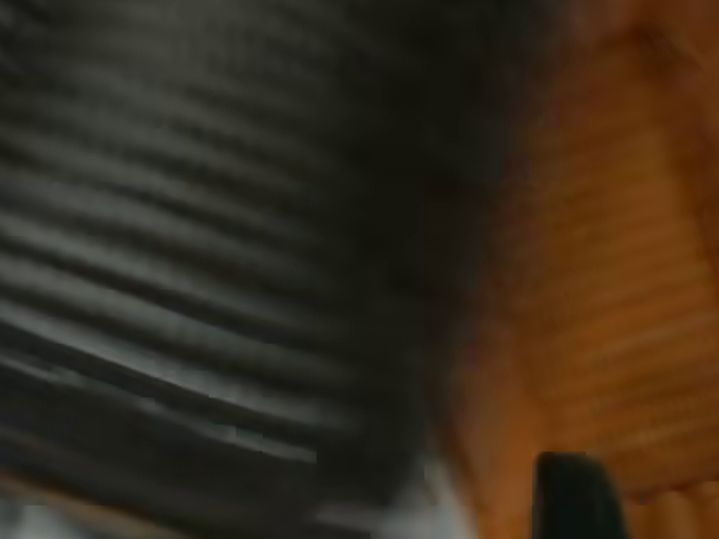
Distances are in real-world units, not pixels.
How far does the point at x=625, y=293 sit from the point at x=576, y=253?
31mm
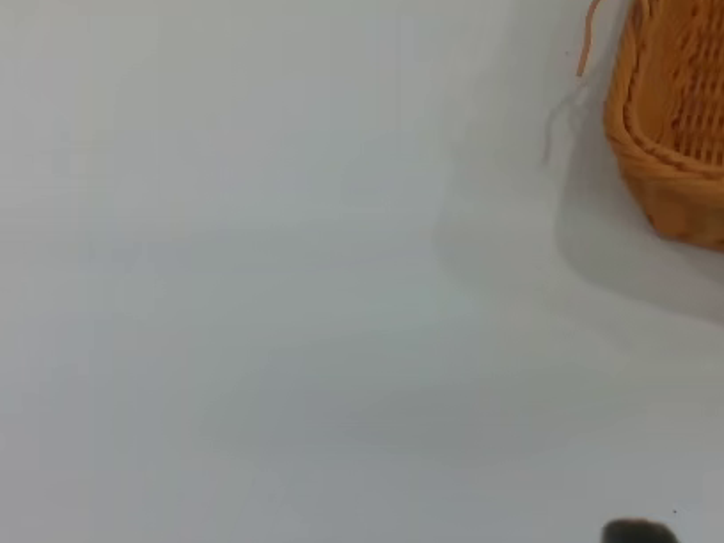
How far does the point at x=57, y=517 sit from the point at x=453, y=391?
177mm
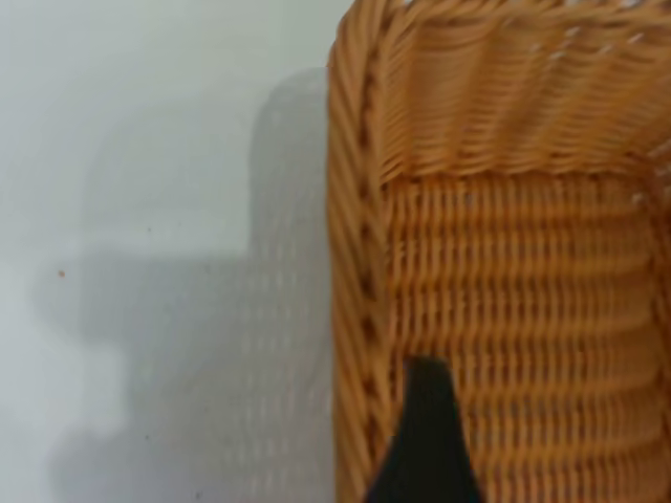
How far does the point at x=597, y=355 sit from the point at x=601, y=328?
11mm
